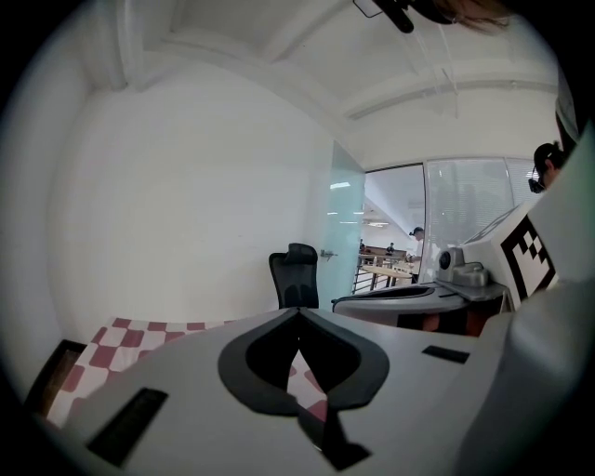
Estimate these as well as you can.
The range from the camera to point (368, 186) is 2.31 meters.
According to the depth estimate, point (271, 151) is 1.08 meters from the camera.
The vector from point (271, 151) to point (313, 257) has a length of 1.01 meters.
